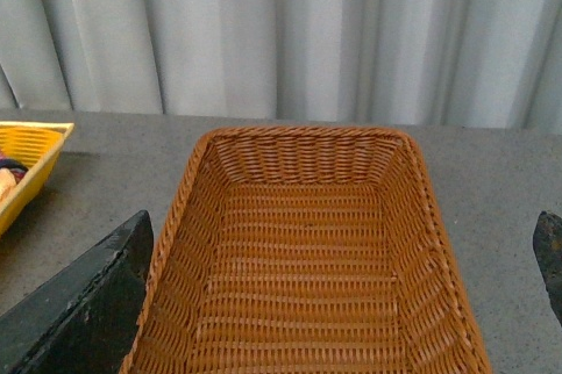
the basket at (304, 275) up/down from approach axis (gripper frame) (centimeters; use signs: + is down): 27
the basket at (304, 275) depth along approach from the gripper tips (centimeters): 22
